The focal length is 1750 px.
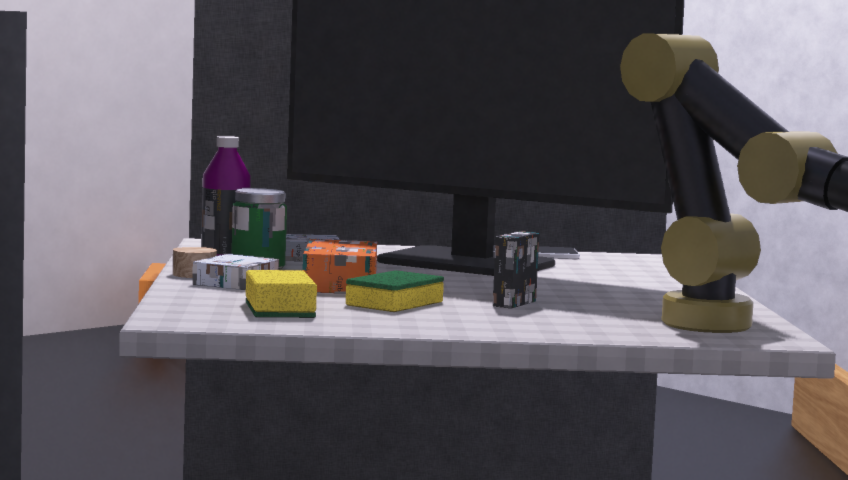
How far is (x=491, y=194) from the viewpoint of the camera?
8.076 feet

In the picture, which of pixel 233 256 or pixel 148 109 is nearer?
pixel 233 256

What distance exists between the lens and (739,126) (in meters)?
1.98

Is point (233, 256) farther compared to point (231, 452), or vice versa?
point (231, 452)

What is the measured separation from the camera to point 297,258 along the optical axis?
244.7cm

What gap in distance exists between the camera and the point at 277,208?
2328 millimetres

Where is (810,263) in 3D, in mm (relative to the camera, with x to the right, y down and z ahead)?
(1086, 66, 4917)

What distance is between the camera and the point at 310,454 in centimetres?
295.4

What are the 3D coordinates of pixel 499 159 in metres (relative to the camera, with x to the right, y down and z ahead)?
(0.106, -0.113, 2.450)

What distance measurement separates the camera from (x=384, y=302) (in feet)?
6.74

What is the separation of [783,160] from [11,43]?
114.7cm

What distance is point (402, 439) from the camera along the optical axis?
295.9 centimetres

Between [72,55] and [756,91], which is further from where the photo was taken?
[72,55]

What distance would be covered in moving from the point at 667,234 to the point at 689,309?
9.2cm

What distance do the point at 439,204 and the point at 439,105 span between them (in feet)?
1.47

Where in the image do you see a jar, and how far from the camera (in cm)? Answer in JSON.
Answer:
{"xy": [259, 224], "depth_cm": 232.1}

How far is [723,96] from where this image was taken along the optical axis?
2.00m

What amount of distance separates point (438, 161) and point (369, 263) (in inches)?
14.32
